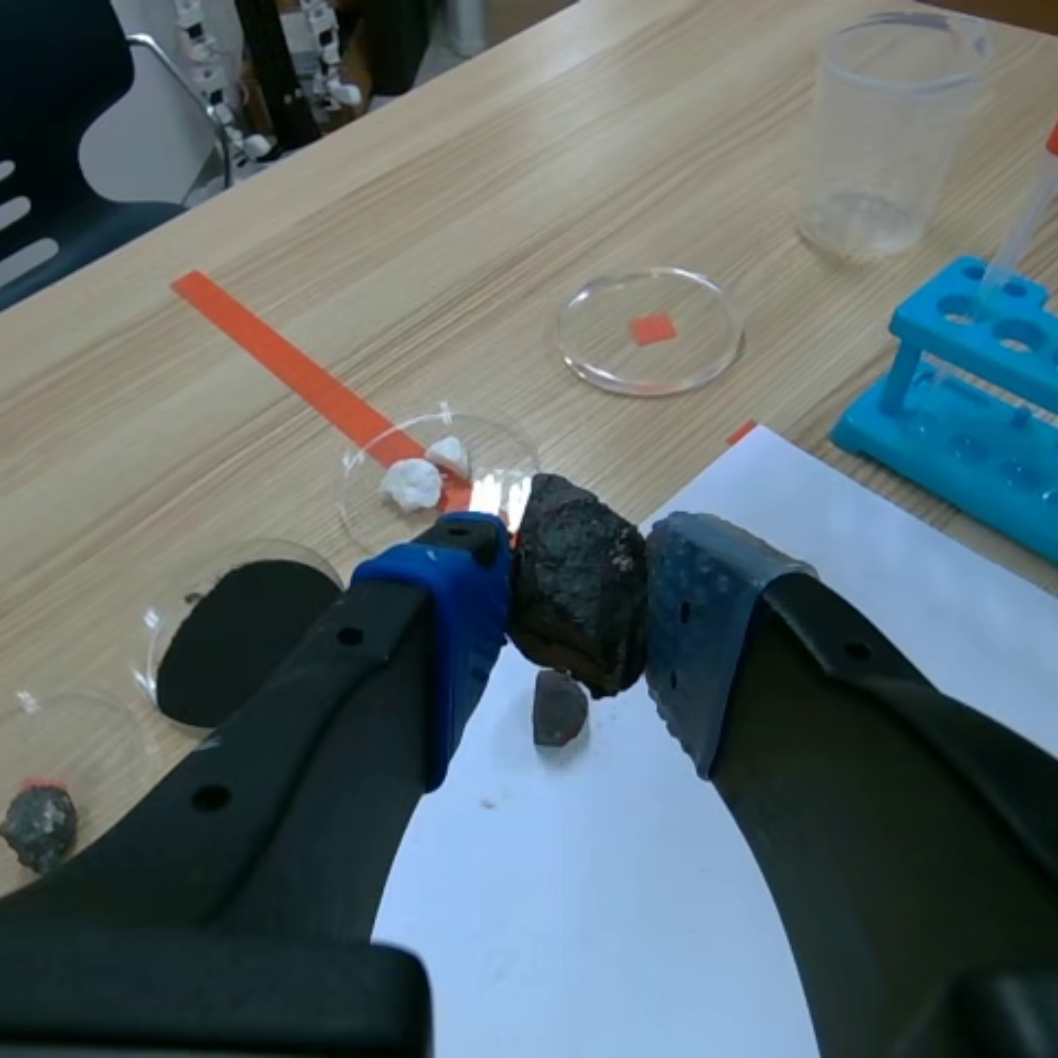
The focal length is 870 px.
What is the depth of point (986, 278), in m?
0.324
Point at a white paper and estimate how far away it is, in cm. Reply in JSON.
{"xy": [583, 902], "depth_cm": 27.9}
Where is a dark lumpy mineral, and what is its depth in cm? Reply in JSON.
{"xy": [583, 556], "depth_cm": 14.9}
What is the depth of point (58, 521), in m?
0.407
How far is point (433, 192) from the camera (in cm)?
53.6
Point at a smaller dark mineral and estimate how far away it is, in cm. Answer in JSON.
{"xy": [38, 827], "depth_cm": 30.5}
